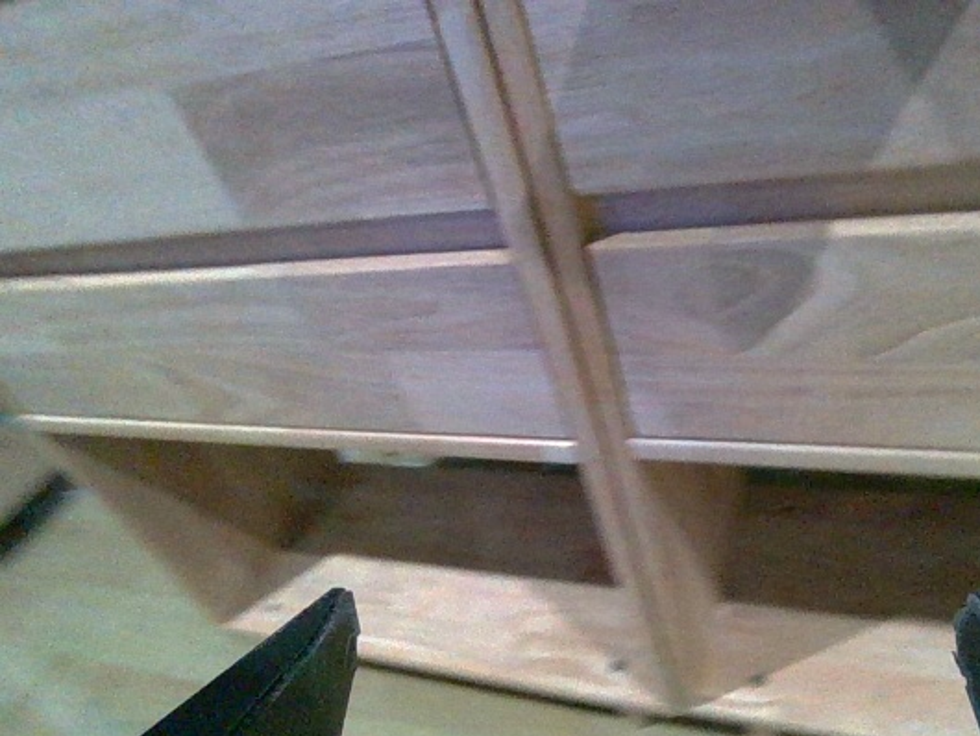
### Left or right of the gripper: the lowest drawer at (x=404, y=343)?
My answer: left.

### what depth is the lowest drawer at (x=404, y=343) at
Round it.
Roughly 0.44 meters.

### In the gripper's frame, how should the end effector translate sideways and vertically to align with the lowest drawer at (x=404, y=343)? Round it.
You'd move 0.12 meters to the left and 0.09 meters down.

